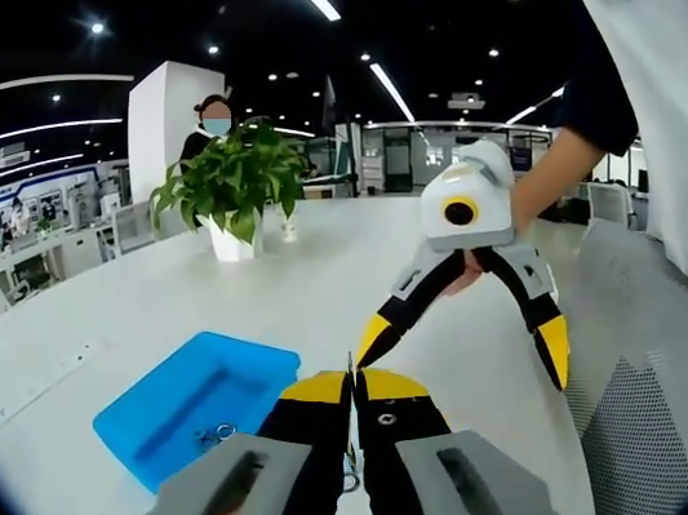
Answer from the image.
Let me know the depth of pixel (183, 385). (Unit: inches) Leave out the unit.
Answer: 8.4
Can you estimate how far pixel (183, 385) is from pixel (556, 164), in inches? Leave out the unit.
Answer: 17.8
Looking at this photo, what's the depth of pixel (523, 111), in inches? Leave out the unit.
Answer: 168.7
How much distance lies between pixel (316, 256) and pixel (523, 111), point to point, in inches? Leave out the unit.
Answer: 242.6
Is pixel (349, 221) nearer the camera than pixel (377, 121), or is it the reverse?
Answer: pixel (349, 221)
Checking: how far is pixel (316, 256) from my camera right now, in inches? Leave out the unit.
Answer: 25.4
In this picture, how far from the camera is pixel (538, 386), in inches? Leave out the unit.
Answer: 7.8
